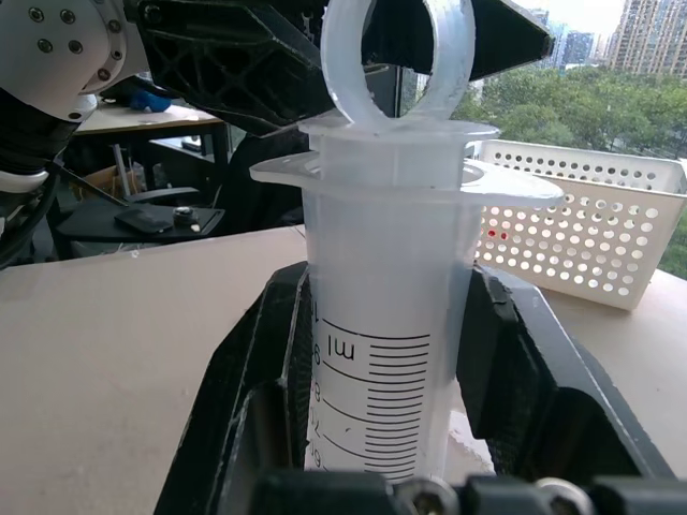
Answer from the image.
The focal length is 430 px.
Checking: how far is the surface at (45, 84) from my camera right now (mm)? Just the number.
189
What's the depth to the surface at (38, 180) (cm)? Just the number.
23.5
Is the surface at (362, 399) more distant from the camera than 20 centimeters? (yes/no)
no
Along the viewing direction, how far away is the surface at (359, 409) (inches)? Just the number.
3.6
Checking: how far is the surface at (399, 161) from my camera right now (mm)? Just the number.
72
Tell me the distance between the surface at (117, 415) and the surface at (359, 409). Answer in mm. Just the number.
295
